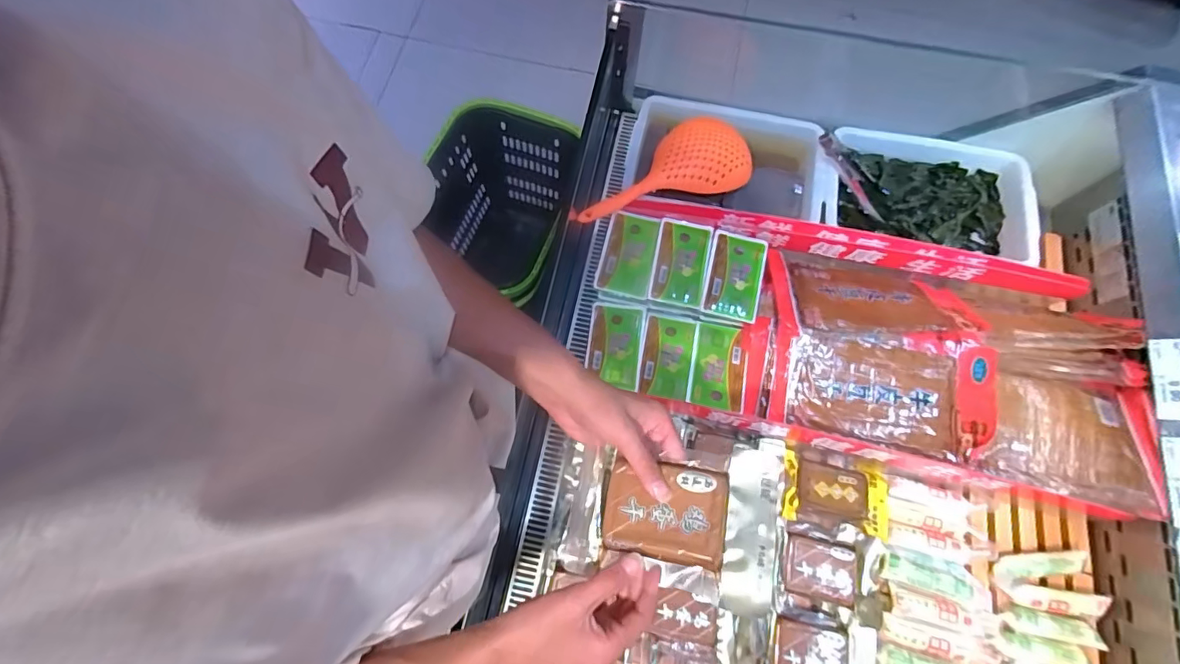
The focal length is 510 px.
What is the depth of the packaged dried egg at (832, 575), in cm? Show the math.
Edge pixels: (776, 595), (887, 594)
Actual size: about 16.1 cm
Size in the image = sqrt((887 - 776)^2 + (595 - 594)^2) = 111 px
Depth = focal length * actual size / size in the image = 510 * 16.1 / 111 = 74.0 cm
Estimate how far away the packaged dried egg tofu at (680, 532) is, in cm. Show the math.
Edge pixels: (586, 530), (777, 530)
Actual size: about 16.6 cm
Size in the image = 777 - 586 = 191 px
Depth = focal length * actual size / size in the image = 510 * 16.6 / 191 = 44.3 cm
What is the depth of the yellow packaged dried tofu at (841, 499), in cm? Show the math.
Edge pixels: (784, 483), (888, 504)
Actual size: about 16.2 cm
Size in the image = sqrt((888 - 784)^2 + (504 - 483)^2) = 106 px
Depth = focal length * actual size / size in the image = 510 * 16.2 / 106 = 77.9 cm
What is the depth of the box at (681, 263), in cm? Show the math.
Edge pixels: (689, 222), (675, 305)
Actual size: about 13.8 cm
Size in the image = sqrt((689 - 675)^2 + (305 - 222)^2) = 84 px
Depth = focal length * actual size / size in the image = 510 * 13.8 / 84 = 83.8 cm
